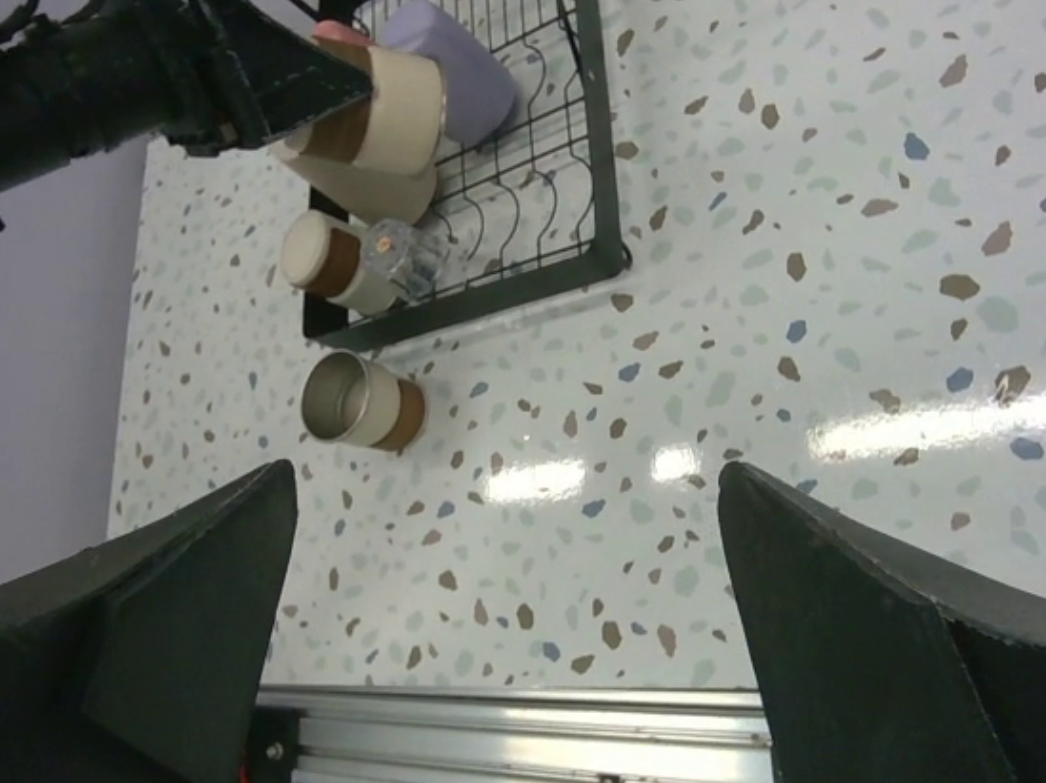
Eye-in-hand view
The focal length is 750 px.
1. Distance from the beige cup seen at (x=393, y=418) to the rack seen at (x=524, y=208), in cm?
about 20.9 cm
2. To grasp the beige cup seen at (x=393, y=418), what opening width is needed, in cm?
about 6.5 cm
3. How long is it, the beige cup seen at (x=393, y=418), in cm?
about 10.2 cm
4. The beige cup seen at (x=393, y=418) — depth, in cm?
about 61.4 cm
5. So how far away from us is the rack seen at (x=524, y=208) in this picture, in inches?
about 25.2 in
